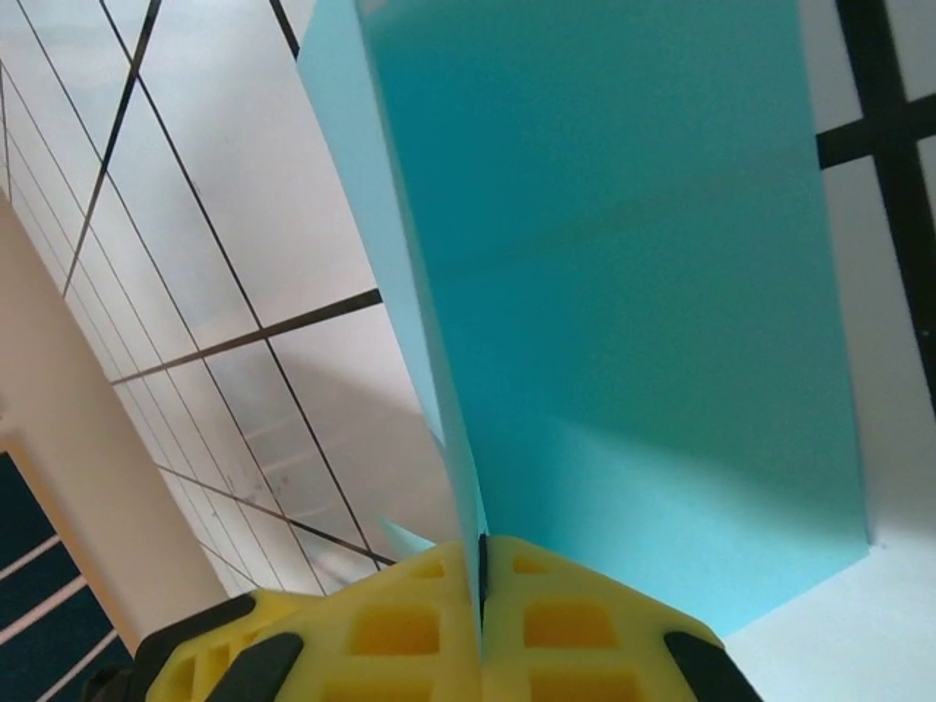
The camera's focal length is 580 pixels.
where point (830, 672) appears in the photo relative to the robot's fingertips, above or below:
below
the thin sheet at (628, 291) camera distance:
9 centimetres
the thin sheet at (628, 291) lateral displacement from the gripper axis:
right 2 centimetres
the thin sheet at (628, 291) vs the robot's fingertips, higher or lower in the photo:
higher
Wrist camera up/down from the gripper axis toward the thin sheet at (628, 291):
up
